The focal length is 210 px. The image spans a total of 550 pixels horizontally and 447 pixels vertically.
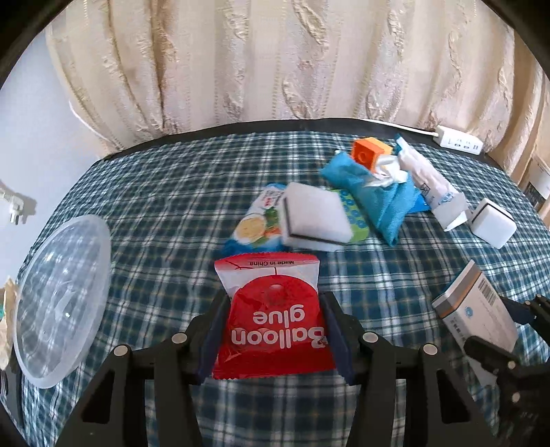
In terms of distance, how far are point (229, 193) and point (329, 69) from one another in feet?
1.008

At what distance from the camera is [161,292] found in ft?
0.527

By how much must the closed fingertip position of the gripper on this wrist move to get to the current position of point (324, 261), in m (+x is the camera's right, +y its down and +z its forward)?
(0.040, -0.018, 0.042)

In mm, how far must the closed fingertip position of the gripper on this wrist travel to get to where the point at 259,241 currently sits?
49

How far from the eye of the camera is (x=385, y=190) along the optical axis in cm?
16.2

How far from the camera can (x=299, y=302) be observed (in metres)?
0.101

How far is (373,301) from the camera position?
0.477 feet

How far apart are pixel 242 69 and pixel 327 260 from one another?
35.2 centimetres

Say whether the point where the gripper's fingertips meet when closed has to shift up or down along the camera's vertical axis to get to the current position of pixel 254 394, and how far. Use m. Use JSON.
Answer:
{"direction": "down", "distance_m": 0.064}

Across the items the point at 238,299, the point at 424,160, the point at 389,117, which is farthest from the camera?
the point at 389,117

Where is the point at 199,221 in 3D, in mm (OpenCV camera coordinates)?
(-81, -21, 213)

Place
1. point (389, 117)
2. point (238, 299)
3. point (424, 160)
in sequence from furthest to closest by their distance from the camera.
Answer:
point (389, 117) → point (424, 160) → point (238, 299)

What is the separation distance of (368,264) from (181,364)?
156 mm

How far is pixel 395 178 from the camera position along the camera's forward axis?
0.153 m

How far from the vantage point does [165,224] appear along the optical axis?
215 millimetres

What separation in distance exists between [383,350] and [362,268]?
4.13 inches

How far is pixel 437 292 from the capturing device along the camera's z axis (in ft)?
0.466

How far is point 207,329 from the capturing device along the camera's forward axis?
3.25 inches

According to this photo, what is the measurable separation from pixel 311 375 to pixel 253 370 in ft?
0.164

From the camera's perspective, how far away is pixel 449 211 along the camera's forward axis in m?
0.175

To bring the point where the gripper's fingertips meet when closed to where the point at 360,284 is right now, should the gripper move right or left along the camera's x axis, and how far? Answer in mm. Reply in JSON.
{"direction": "right", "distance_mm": 67}

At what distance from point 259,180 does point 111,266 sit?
0.203 m

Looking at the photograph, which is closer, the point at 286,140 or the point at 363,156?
the point at 363,156

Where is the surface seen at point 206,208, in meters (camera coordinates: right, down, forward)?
(-0.078, -0.036, 0.226)

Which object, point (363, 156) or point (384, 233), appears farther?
point (363, 156)

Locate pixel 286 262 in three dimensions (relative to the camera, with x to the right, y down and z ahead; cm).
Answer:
(0.6, 1.2, 12.0)
